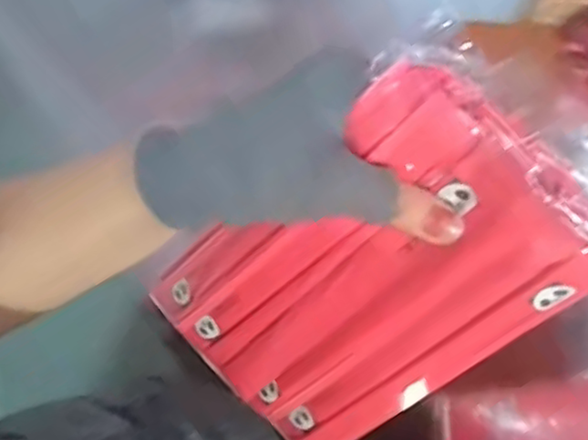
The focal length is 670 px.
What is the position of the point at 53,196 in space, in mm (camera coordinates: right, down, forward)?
(-114, -11, 321)

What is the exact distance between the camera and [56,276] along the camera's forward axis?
327 mm

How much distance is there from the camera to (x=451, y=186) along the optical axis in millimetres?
282

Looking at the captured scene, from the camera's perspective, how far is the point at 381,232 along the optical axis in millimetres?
309

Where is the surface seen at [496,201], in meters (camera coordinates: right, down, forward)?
(0.083, -0.007, 0.270)

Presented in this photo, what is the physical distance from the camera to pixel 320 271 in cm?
33.6

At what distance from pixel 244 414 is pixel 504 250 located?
0.927 feet

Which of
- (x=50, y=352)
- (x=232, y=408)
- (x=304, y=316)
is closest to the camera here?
(x=304, y=316)

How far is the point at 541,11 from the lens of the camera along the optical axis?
56.5cm

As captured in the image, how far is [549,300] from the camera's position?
0.936 ft

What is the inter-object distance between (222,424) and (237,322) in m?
0.141

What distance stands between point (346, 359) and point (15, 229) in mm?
176

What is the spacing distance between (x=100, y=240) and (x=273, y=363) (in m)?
0.121

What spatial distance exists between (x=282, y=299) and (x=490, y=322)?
11.3 cm

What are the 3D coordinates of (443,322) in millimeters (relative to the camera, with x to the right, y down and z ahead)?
(70, 48, 310)

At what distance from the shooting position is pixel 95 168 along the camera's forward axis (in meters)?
0.320

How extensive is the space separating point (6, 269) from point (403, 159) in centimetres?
19.2

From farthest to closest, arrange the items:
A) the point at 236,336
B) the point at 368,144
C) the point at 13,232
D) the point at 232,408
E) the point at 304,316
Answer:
the point at 232,408 > the point at 236,336 > the point at 304,316 > the point at 13,232 > the point at 368,144

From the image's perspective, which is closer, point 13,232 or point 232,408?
point 13,232

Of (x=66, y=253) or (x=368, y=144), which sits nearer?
(x=368, y=144)

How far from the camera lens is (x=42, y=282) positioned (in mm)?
327

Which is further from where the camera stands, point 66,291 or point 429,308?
point 66,291

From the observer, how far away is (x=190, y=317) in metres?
0.397
